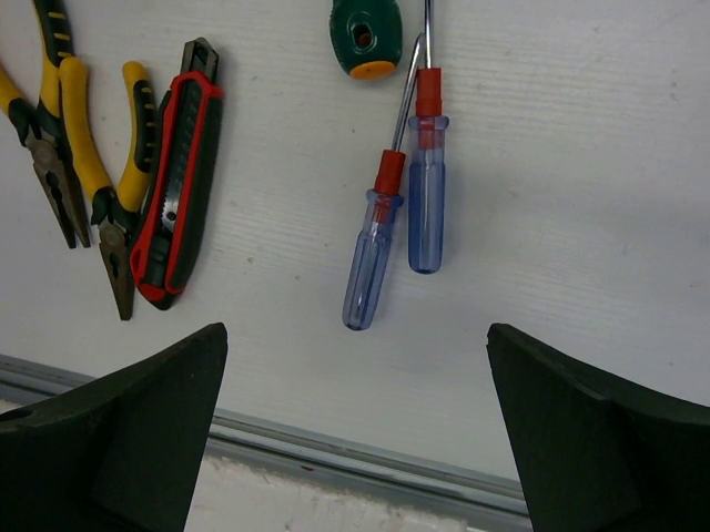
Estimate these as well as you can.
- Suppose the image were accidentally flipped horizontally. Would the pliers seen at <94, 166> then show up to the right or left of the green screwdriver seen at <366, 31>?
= right
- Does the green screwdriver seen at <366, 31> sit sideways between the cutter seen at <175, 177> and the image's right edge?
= yes
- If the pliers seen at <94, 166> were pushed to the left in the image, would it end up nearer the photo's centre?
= no
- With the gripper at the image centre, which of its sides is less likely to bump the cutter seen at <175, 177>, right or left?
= right
